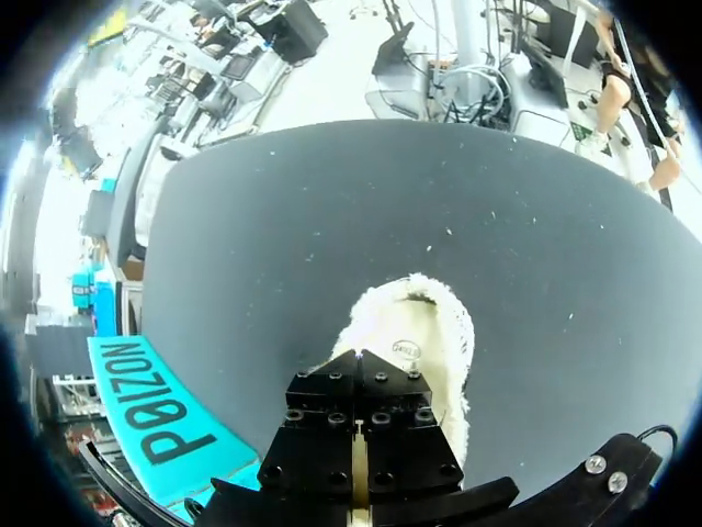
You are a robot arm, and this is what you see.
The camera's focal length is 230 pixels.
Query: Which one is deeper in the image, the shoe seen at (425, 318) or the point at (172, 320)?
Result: the point at (172, 320)
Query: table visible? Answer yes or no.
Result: yes
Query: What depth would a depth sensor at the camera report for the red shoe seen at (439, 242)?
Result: The camera can't see the red shoe from here.
